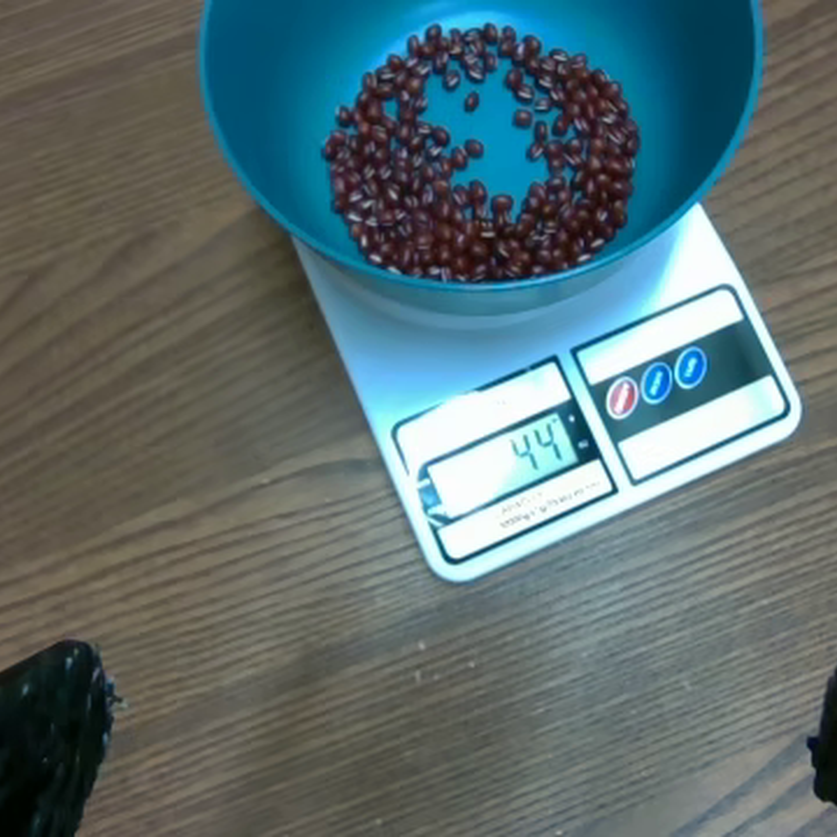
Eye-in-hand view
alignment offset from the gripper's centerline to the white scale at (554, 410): 3 centimetres to the right; 5 centimetres down
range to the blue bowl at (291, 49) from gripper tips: 24 centimetres
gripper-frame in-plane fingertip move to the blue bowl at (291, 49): 6 centimetres to the left; 7 centimetres up
